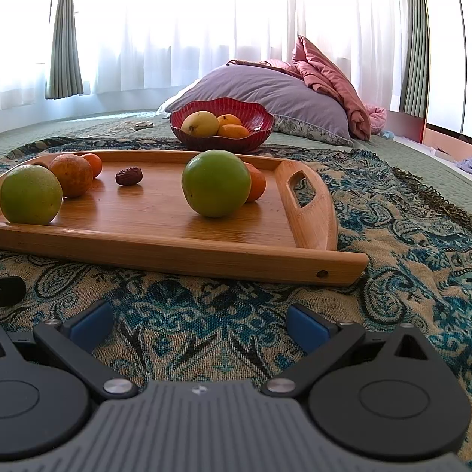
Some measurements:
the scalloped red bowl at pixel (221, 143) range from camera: 48.3 cm
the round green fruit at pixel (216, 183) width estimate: 5.8 cm
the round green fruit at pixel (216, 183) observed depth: 21.7 cm
